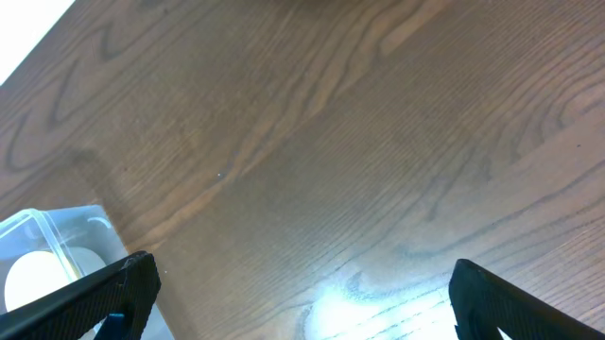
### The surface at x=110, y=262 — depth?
Estimated at 16.5 in.

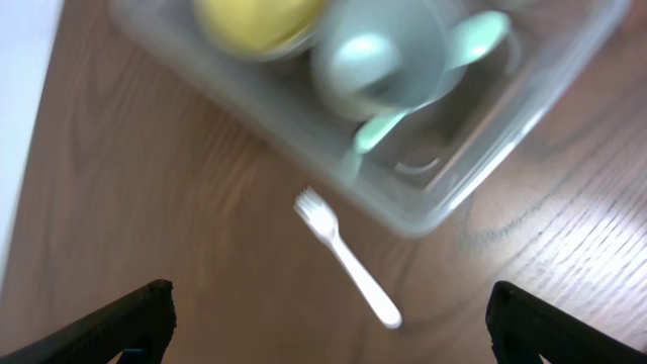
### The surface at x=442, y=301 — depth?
Estimated at 12.4 in.

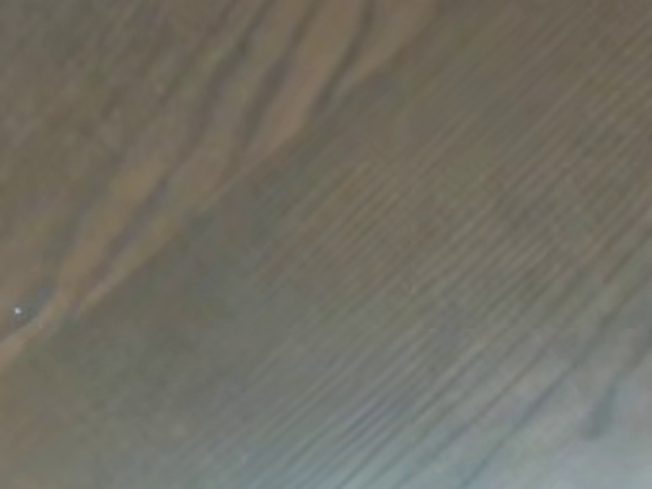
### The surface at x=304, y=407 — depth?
Estimated at 14.5 in.

